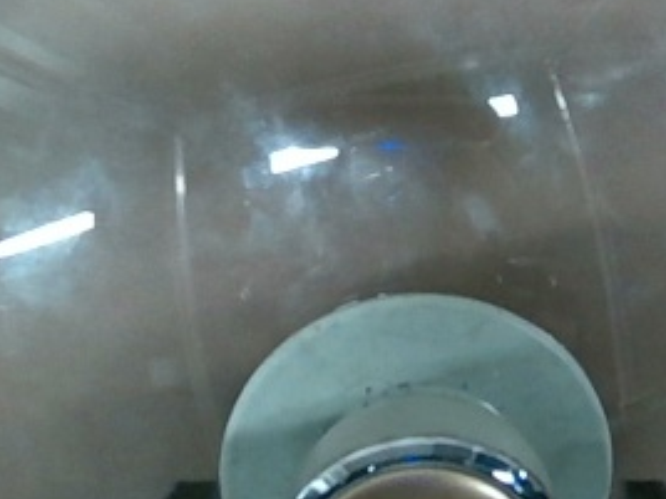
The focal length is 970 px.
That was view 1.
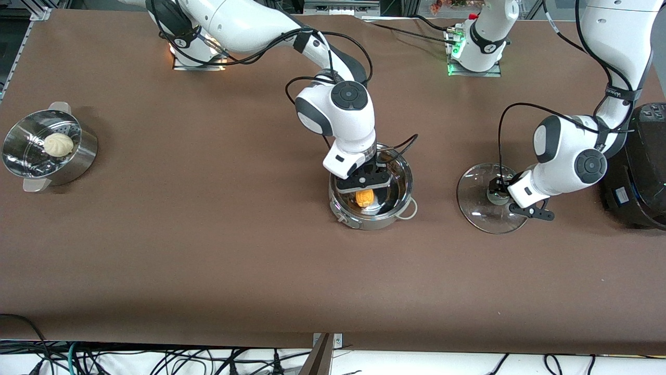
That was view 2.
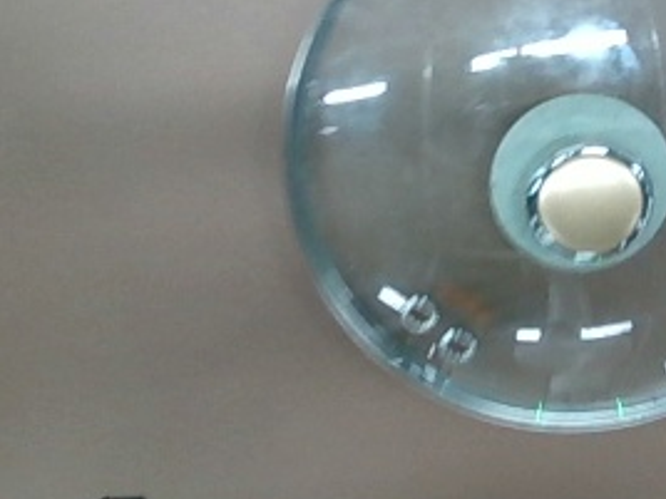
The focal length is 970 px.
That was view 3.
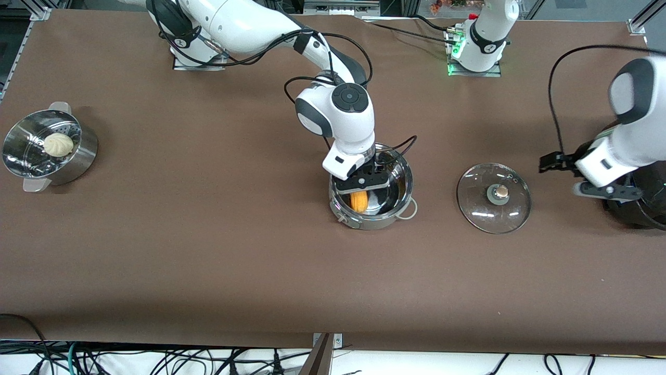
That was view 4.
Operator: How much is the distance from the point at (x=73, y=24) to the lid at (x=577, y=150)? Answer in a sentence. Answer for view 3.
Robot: It comes to 209 millimeters.
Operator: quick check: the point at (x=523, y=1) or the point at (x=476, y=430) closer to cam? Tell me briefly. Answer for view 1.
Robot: The point at (x=476, y=430), by the look of it.
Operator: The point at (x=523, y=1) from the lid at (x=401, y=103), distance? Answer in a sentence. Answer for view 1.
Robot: I'd say 31 millimeters.
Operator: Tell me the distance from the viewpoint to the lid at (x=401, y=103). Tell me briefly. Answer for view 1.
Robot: 188 millimeters, roughly.
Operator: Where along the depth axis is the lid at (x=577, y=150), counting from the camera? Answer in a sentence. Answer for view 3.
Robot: The camera is 343 millimeters from the lid at (x=577, y=150).
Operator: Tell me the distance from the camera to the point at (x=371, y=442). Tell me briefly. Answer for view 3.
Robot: Somewhere near 443 millimeters.
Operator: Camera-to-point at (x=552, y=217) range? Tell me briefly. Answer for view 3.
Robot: Approximately 342 millimeters.
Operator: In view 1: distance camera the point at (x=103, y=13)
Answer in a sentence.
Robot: I'd say 187 millimeters.
